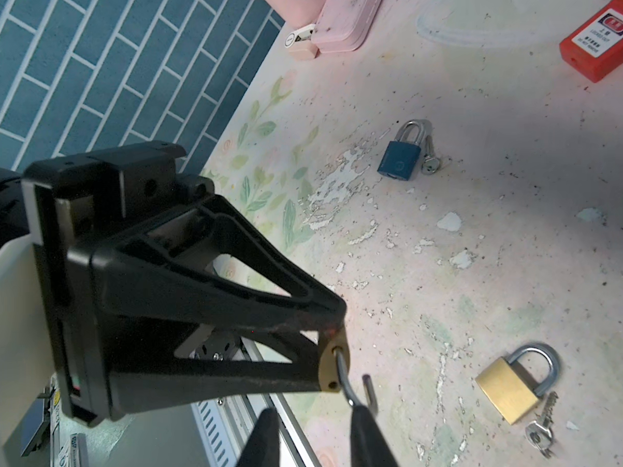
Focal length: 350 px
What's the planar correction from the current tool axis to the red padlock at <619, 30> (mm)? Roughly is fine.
Right 235 millimeters and up 92 millimeters.
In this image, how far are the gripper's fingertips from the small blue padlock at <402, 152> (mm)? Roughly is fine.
Roughly 315 millimeters.
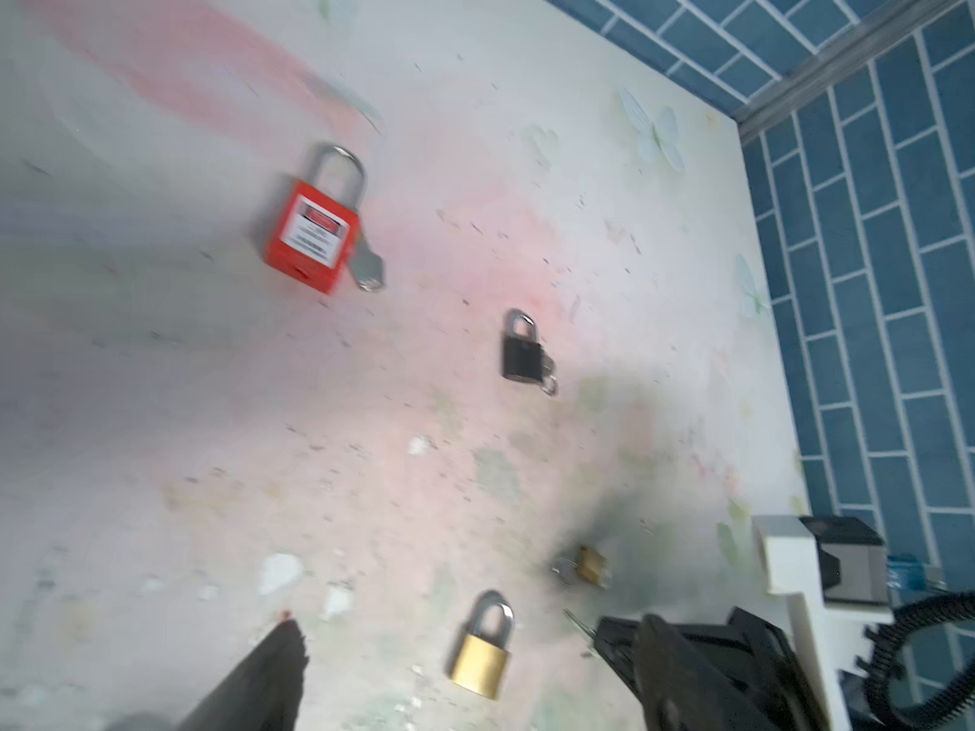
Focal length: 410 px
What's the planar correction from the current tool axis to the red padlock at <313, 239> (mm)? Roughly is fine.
Left 83 millimeters and up 59 millimeters.
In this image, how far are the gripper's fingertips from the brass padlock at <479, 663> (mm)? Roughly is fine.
Roughly 190 millimeters.
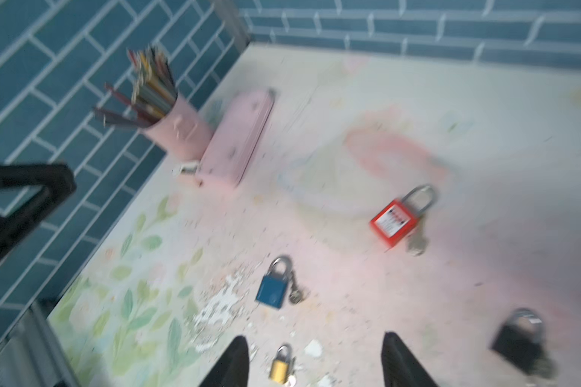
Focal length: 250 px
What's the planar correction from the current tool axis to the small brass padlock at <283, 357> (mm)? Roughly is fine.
Left 32 millimeters and down 217 millimeters.
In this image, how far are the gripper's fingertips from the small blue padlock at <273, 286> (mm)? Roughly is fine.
Roughly 262 millimeters.
